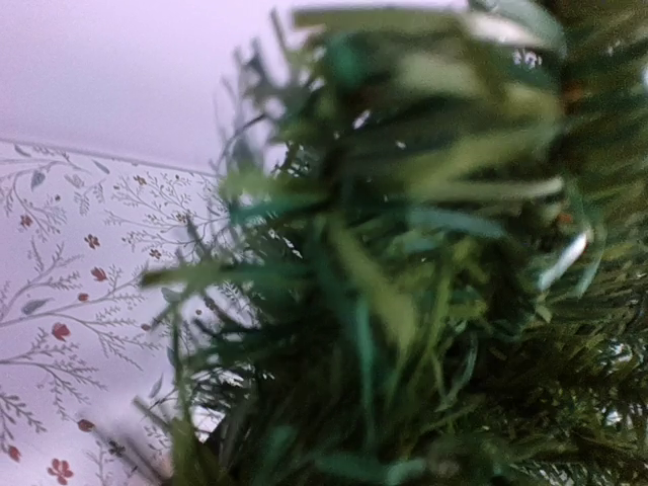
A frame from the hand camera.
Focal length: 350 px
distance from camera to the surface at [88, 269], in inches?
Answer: 10.3
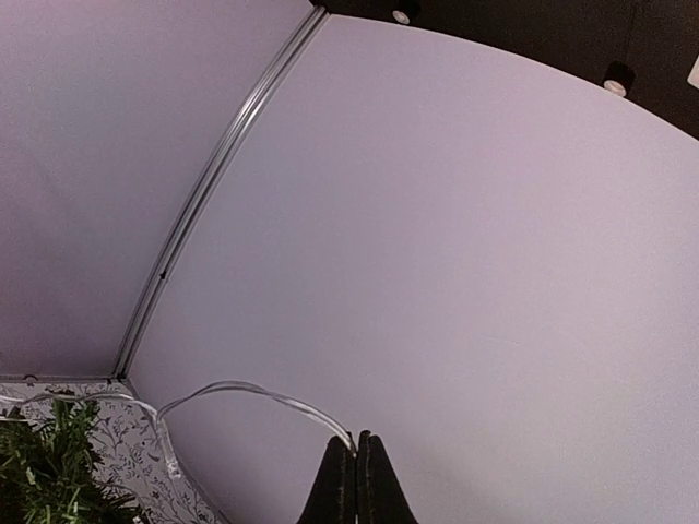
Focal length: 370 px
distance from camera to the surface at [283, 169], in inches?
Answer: 25.0
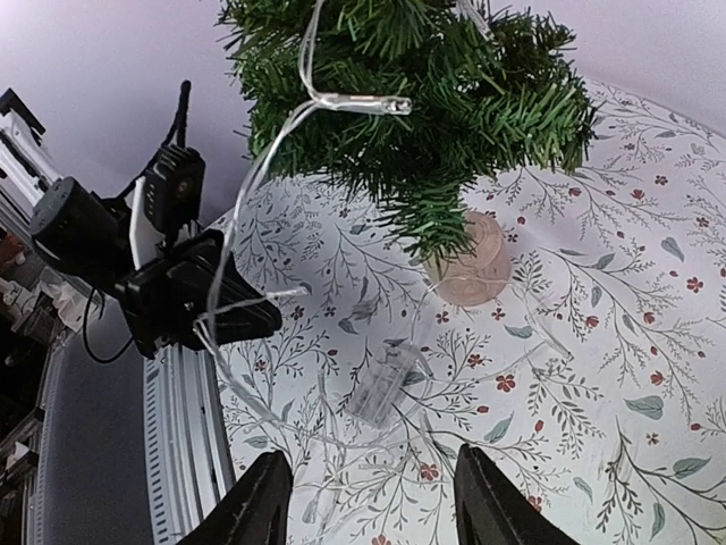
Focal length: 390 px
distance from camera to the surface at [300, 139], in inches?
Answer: 7.4
